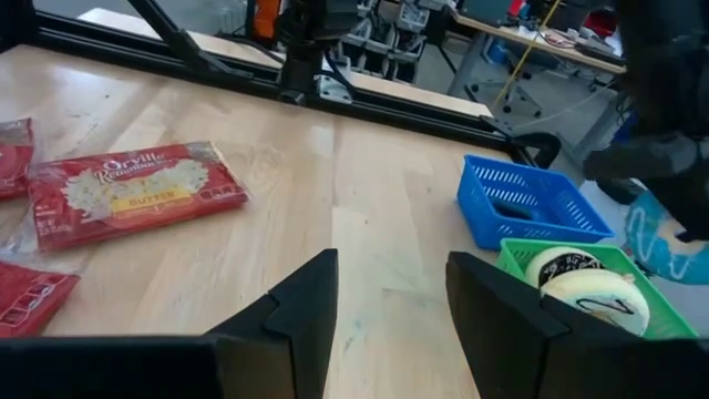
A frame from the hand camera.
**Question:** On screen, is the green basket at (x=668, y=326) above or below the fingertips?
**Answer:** Below

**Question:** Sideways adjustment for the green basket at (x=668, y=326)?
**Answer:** Right 0.270 m

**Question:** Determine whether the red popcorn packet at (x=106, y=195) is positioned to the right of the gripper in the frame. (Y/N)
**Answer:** N

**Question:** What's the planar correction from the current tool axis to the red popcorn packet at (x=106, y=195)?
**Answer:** Left 0.218 m, down 0.043 m

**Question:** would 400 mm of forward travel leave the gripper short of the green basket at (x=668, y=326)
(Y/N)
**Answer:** N

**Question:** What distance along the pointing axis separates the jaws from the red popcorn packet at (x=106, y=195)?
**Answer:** 0.182 m

